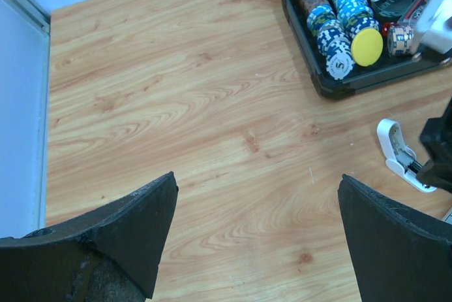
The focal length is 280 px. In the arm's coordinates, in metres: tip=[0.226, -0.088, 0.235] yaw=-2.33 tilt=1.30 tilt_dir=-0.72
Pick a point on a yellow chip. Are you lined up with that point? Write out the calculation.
Yellow chip: at (367, 37)
Where the gripper would land if lowered straight down: (285, 232)
Gap right in the image ≈ 0.122 m
Gap up in the image ≈ 0.247 m
Image right, in the arm's axes = (cos(yaw), sin(yaw)) = (cos(-2.33), sin(-2.33)) = (-0.688, -0.725)
Image up, in the arm's axes = (-sin(yaw), cos(yaw)) = (0.725, -0.688)
Move = gap right × image right + gap up × image up = 0.122 × (-0.688, -0.725) + 0.247 × (0.725, -0.688) = (0.095, -0.258) m
Target = tip + move = (0.226, -0.088) + (0.095, -0.258) = (0.321, -0.346) m
Length of the move = √(0.095² + (-0.258)²) = 0.275 m
Lined up (within 0.02 m)? 0.275 ≥ 0.02, so no
